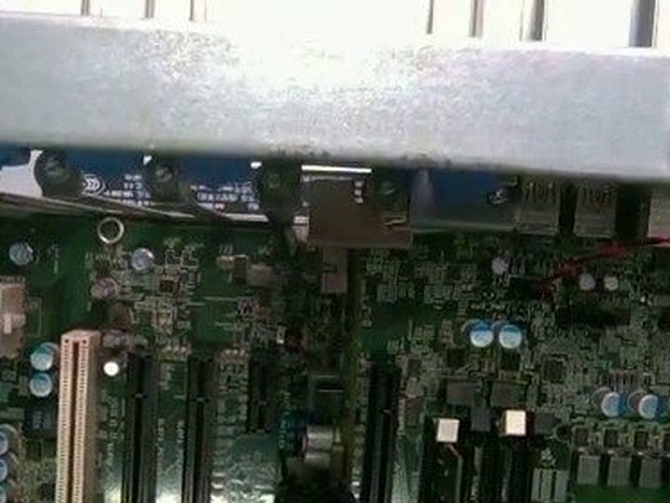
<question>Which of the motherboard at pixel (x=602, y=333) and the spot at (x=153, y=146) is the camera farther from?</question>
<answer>motherboard at pixel (x=602, y=333)</answer>
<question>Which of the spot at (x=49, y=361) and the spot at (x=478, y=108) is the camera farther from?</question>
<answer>spot at (x=49, y=361)</answer>
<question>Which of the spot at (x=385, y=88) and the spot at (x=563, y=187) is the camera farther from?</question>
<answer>spot at (x=563, y=187)</answer>
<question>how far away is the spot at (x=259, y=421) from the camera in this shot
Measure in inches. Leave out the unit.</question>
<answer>9</answer>
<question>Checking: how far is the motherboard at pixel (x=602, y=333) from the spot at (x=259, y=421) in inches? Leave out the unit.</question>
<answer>5</answer>
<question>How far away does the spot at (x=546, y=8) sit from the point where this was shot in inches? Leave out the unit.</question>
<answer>10</answer>
